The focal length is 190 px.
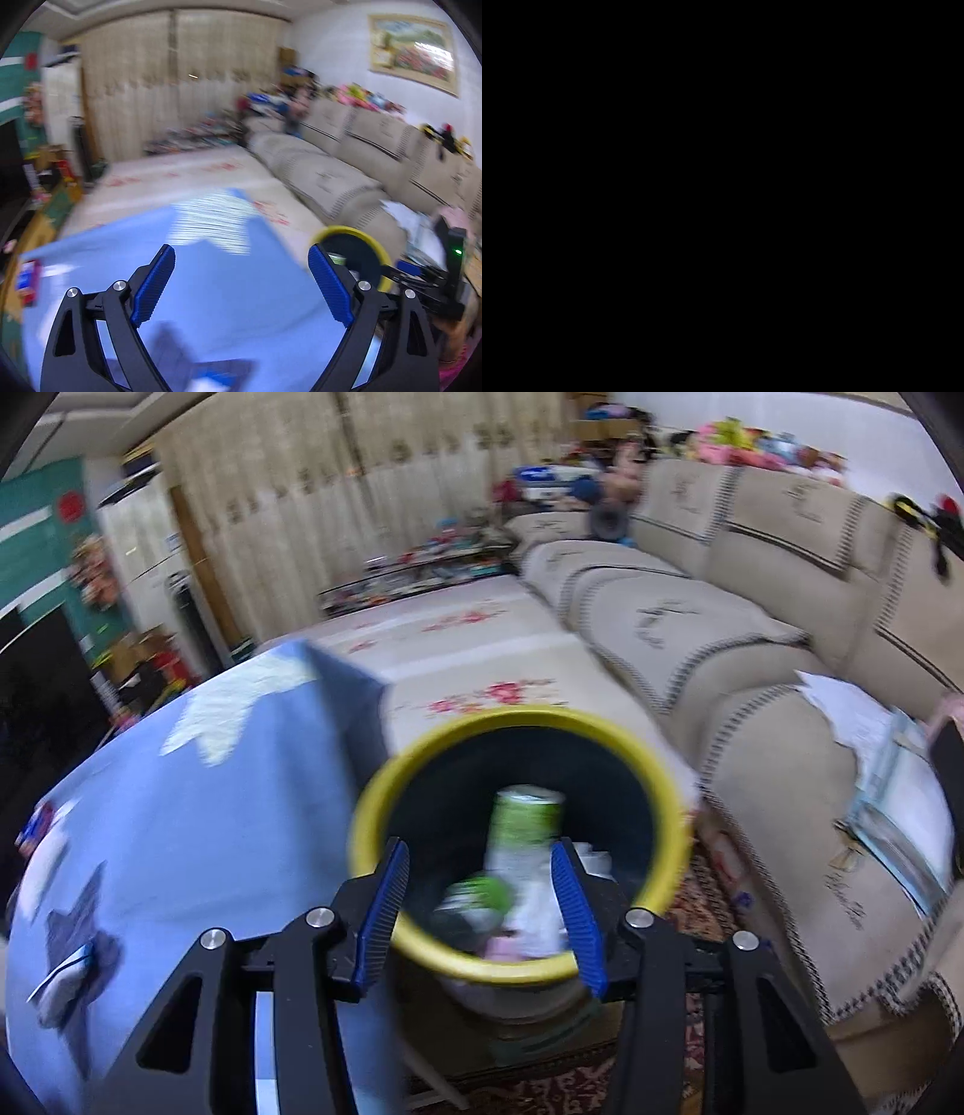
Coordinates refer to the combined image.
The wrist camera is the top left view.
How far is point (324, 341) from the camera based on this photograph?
0.182 metres

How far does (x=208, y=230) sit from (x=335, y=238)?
0.340m

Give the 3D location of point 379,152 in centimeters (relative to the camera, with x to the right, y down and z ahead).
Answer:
(110.9, -37.0, 113.7)

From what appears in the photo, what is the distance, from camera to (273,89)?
236.9cm

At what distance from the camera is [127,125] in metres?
2.102

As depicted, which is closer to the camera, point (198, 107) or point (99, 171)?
point (99, 171)

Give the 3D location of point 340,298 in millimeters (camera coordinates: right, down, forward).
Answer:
(45, 45, 66)

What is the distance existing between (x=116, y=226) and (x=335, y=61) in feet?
8.309

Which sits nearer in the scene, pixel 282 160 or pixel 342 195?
pixel 342 195

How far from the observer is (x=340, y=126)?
1.532 metres

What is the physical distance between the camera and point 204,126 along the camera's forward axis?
2.453 meters

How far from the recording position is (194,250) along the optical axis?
0.320 m

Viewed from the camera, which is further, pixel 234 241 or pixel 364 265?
pixel 364 265

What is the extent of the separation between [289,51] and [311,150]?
1.849 metres

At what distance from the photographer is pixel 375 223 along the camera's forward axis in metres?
0.751

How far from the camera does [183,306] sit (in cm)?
23.1

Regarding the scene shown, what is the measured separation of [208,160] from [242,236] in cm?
178.1
